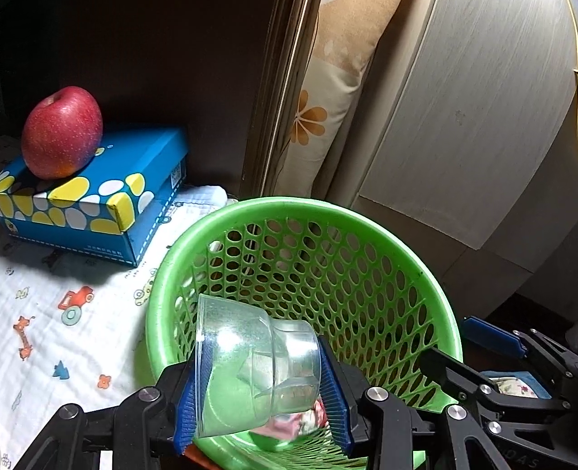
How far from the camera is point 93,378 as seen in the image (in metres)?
0.16

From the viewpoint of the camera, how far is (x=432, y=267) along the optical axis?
2.301 feet

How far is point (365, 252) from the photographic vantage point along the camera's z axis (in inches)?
12.22

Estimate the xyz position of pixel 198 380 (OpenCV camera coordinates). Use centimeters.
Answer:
(-3.2, 5.1, 8.6)

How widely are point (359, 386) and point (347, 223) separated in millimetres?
232

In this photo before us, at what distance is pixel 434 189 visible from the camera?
1.780 feet

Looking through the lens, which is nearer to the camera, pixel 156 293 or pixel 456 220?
pixel 156 293

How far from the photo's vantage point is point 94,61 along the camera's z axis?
23.9 centimetres

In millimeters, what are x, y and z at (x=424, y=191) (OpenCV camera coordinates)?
(294, -100, 551)

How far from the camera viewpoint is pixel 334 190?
82.0 centimetres

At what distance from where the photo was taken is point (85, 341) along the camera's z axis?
0.18m

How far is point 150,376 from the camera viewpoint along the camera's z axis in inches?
6.78

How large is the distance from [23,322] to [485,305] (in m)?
1.14

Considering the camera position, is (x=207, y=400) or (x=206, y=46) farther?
(x=206, y=46)

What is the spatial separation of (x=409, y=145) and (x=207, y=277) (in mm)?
453

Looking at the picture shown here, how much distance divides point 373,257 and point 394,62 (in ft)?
1.44

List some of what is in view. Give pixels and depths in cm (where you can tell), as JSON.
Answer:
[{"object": "cartoon-print sheet", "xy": [34, 308], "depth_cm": 18.1}, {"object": "clear plastic cup", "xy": [256, 366]}]

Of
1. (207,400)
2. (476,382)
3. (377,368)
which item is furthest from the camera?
(377,368)
